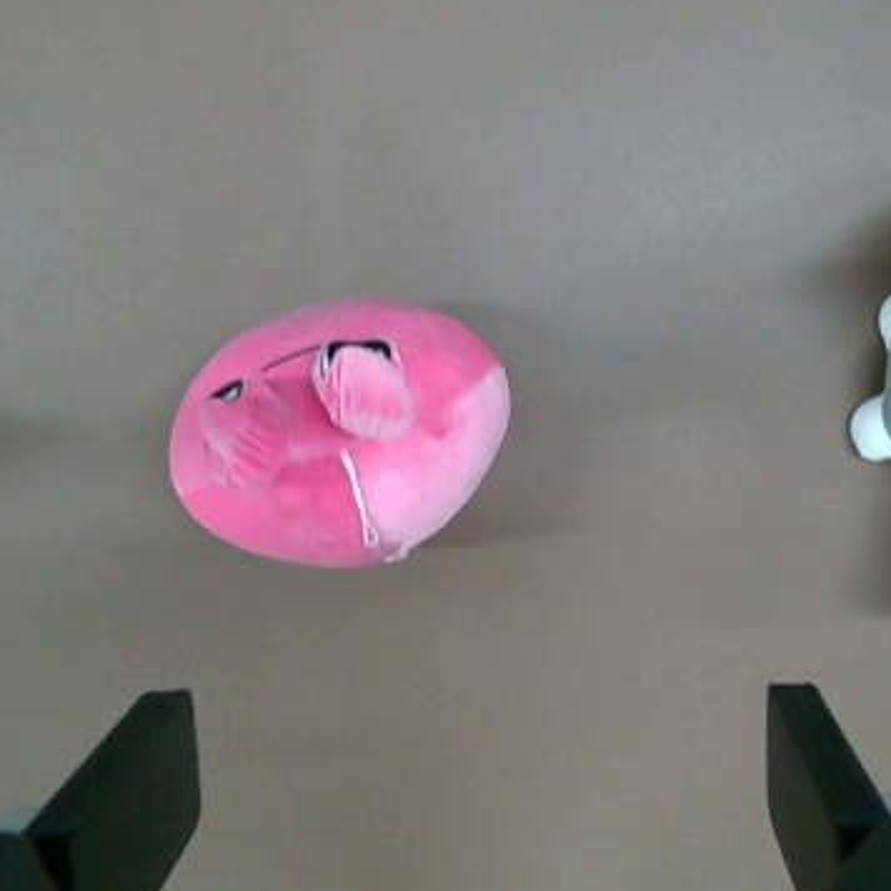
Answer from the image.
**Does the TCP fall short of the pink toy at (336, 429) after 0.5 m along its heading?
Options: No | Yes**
No

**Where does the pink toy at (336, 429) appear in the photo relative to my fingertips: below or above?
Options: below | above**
above

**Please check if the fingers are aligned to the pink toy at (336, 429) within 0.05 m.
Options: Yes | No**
No

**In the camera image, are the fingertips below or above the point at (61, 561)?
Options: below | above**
below

